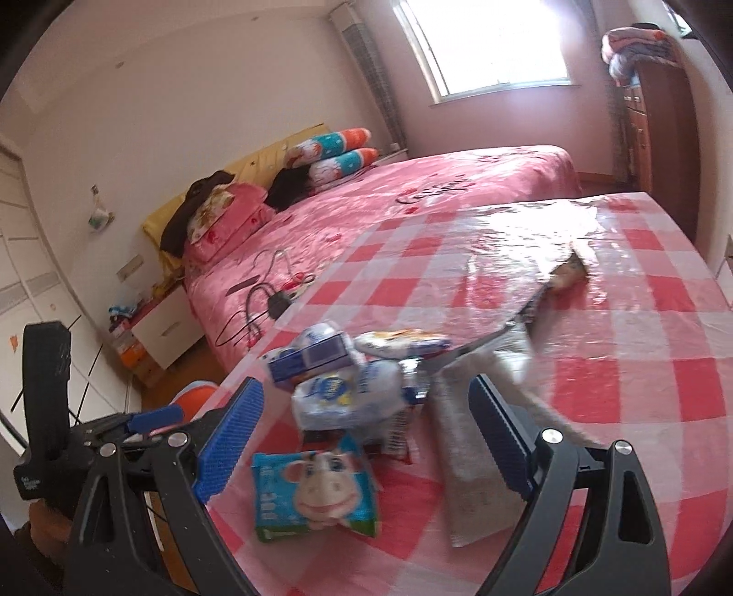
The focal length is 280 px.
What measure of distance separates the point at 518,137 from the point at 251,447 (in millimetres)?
2772

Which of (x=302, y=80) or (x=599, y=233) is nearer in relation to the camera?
(x=599, y=233)

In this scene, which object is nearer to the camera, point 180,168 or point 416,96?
point 180,168

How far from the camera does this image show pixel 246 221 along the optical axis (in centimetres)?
168.5

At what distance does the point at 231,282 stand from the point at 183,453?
44.98 inches

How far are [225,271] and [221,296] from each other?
393mm

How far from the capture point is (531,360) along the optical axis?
157mm

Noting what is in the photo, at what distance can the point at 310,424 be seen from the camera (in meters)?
0.179

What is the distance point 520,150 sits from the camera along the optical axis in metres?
1.182

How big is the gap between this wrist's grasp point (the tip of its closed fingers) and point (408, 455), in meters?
0.066

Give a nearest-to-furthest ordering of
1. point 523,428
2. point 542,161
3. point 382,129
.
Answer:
point 523,428 → point 542,161 → point 382,129

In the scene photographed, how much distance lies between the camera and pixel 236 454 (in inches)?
3.16

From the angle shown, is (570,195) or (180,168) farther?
(180,168)

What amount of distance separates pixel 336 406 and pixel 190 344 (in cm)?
202.1

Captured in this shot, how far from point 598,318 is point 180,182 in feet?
8.271

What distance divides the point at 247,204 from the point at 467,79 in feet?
7.640

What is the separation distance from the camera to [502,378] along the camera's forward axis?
0.150 metres

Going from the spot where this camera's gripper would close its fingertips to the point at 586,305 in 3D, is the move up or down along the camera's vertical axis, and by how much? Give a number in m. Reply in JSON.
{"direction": "up", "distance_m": 0.035}

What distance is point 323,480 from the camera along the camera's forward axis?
14.0 centimetres

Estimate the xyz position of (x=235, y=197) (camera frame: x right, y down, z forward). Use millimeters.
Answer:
(-875, -691, 1599)

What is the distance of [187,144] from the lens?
66.33 inches

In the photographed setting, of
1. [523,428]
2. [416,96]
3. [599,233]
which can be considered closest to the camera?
[523,428]

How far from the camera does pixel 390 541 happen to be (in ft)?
0.417

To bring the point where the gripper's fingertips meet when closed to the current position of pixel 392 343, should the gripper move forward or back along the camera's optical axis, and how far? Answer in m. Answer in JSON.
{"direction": "forward", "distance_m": 0.066}

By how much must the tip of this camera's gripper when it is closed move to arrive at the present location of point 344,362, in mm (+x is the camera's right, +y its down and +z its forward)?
(-21, 10, 87)

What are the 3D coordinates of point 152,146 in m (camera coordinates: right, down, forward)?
(-1.743, -1.266, 1.490)

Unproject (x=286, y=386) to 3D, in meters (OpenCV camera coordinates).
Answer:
(-0.070, 0.069, 0.221)
